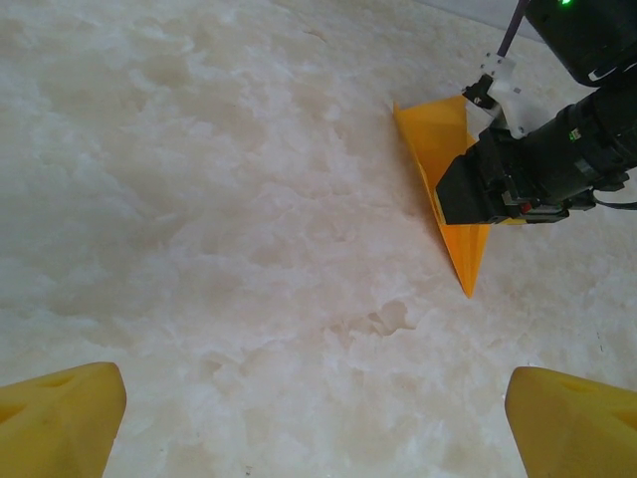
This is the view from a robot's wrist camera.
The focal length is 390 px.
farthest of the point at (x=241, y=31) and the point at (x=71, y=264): the point at (x=241, y=31)
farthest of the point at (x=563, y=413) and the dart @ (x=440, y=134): the dart @ (x=440, y=134)
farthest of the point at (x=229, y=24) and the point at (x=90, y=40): the point at (x=229, y=24)
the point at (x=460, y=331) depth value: 348 mm
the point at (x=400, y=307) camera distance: 331 mm
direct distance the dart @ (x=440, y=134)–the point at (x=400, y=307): 182 mm
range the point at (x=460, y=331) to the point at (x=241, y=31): 350 mm
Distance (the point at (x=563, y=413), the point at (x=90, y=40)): 377 mm
